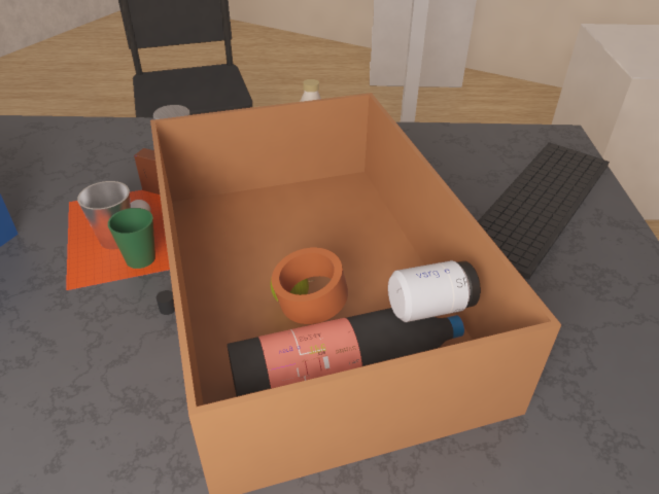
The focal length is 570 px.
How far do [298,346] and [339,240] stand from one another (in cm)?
32.7

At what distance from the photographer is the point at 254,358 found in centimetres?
67.6

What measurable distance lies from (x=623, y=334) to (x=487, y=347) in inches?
13.80

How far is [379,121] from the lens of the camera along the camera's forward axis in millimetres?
1019

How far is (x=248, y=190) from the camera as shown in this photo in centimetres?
109.6

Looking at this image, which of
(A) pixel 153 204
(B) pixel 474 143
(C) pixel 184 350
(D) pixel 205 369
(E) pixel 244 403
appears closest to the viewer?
(E) pixel 244 403

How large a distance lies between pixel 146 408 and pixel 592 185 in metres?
0.903

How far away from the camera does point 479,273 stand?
759 millimetres

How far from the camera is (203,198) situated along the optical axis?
3.531ft

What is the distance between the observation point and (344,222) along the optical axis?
102.2 centimetres

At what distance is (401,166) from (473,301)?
12.83 inches

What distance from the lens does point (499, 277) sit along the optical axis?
27.89 inches

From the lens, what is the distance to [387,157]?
3.319ft

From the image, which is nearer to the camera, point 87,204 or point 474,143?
point 87,204

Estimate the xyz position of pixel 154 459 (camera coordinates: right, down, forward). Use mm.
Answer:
(-208, 253, 673)

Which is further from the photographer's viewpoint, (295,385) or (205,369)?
(205,369)

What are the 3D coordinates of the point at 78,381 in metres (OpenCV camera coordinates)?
(-0.336, 0.180, 0.757)

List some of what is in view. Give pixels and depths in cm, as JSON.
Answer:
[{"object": "cup", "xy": [104, 199], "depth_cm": 96.7}, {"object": "bottle", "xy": [334, 348], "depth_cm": 69.4}, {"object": "jar", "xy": [434, 289], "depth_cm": 68.7}]
